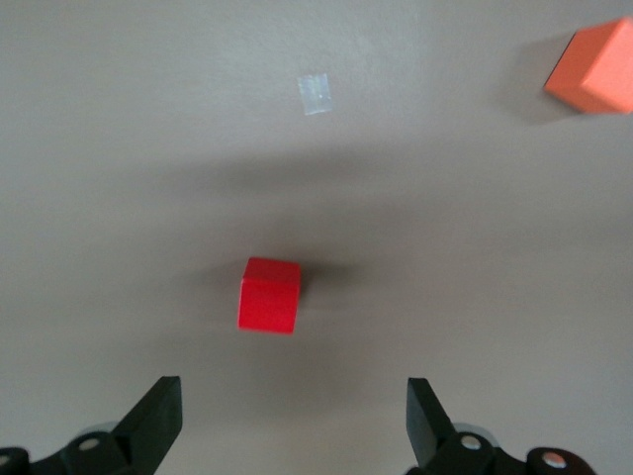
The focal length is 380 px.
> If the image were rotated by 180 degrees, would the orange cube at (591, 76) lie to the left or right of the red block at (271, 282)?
left
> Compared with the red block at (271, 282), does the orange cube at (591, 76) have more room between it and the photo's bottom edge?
yes
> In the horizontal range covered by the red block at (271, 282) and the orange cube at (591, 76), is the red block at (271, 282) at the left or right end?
left
